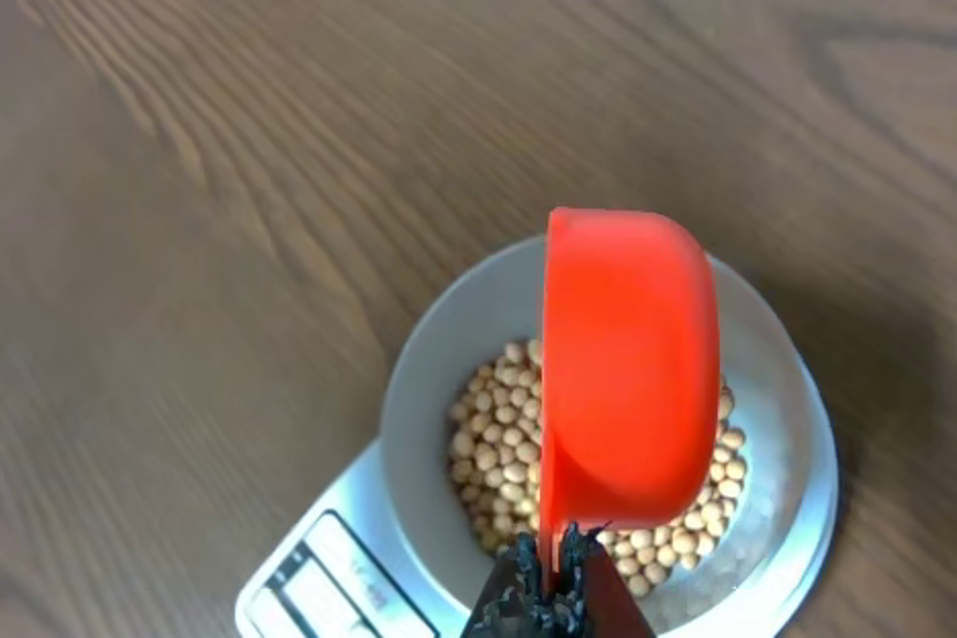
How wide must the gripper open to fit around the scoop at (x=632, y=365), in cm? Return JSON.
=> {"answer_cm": 2.9}
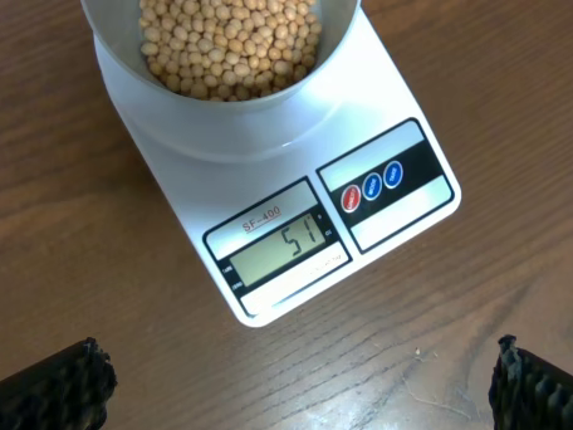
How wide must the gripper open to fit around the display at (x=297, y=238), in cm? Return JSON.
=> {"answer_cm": 1.8}
